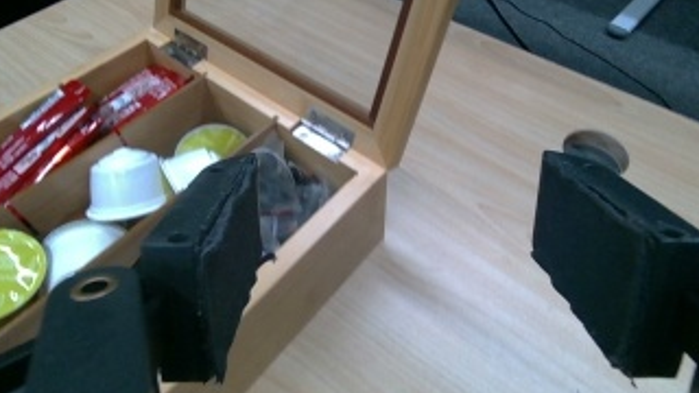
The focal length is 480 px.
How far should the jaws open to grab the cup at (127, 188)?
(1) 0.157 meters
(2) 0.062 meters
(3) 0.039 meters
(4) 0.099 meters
(3)
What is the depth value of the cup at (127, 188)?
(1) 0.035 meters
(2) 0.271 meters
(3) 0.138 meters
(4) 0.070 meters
(2)
